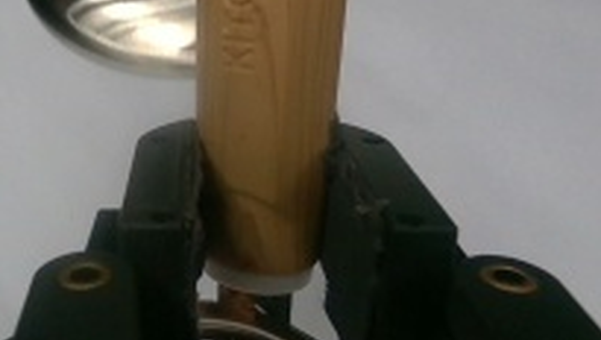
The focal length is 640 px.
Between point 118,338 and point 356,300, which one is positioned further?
point 356,300

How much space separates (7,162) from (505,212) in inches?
7.34

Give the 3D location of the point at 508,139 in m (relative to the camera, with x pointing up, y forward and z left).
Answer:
(0.012, 0.267, -0.080)

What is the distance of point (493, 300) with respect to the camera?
0.238 feet

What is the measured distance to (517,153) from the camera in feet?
0.865

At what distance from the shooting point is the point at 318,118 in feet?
0.316

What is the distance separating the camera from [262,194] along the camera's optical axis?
0.317 ft

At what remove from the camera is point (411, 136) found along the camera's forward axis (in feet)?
0.855

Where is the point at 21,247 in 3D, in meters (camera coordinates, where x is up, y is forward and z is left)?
(-0.027, 0.212, 0.097)

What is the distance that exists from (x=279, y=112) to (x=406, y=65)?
19.5 centimetres

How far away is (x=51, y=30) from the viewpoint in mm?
261

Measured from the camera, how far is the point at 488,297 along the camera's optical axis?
2.86 inches

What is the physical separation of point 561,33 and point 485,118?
64mm

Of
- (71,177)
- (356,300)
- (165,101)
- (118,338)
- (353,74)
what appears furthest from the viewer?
(353,74)

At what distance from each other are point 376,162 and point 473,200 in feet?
0.541

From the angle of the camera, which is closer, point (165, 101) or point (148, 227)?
point (148, 227)

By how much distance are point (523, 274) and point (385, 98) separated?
196 mm

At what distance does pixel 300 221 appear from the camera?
100 mm

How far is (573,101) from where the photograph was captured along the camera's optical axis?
28.2 cm

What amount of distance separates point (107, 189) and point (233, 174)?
0.478 ft

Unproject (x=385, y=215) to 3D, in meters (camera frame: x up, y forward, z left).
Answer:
(-0.005, 0.080, -0.010)

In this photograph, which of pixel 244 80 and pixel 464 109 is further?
pixel 464 109

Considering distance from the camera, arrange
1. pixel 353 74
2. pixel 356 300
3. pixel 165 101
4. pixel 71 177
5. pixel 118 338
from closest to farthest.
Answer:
pixel 118 338 < pixel 356 300 < pixel 71 177 < pixel 165 101 < pixel 353 74
